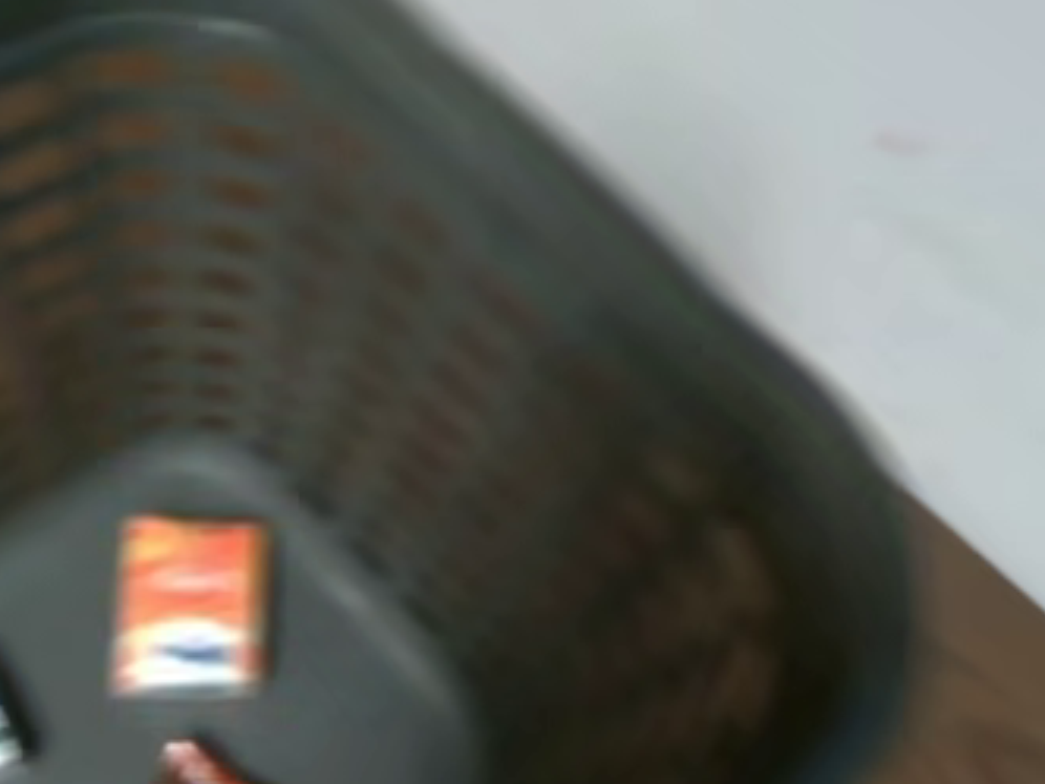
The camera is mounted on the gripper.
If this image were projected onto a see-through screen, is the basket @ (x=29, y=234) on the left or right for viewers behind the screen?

Right.

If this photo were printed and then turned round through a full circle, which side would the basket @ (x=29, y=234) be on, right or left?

Left.

